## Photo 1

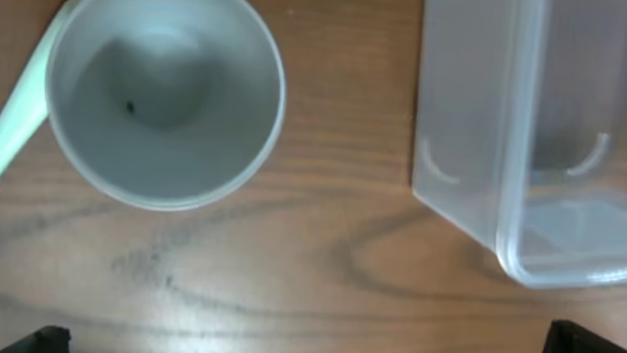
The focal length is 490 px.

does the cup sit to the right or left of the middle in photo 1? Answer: left
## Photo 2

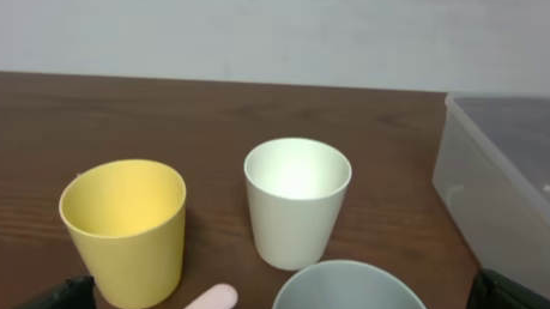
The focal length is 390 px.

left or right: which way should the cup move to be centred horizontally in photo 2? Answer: right
